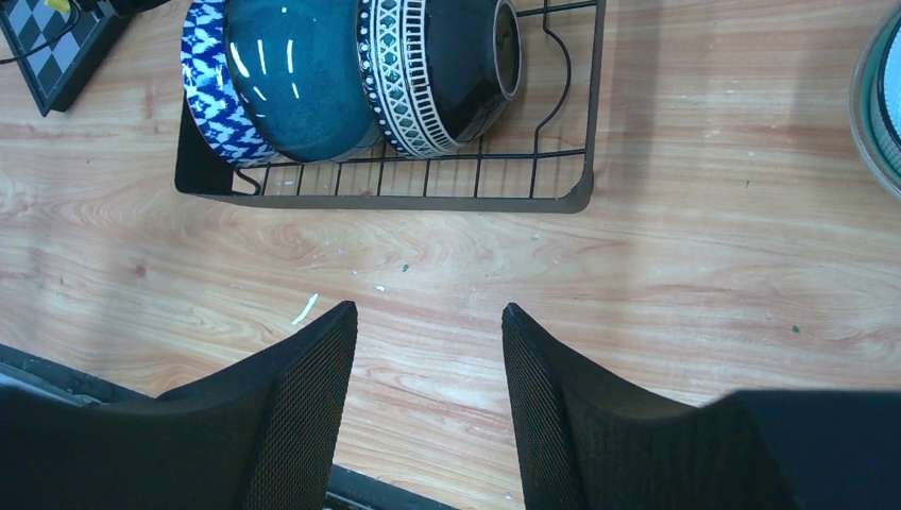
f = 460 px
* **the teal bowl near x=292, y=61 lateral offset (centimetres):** left by 7
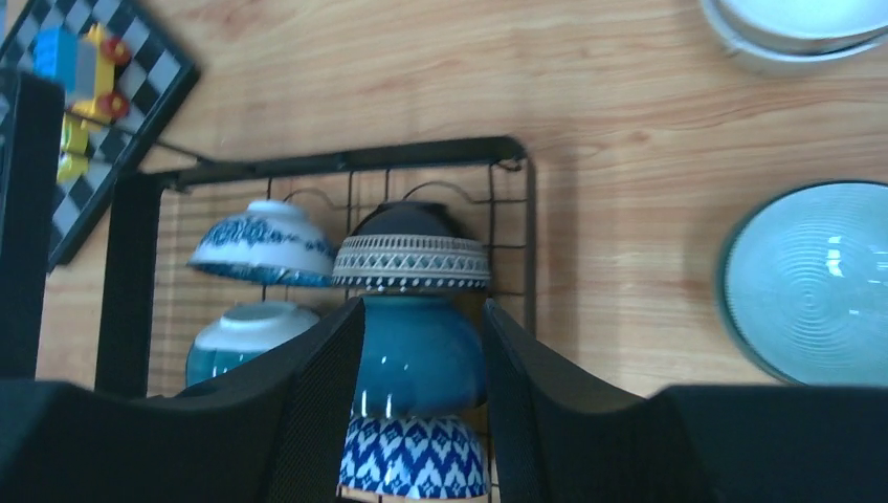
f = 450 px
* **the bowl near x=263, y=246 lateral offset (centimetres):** left by 12
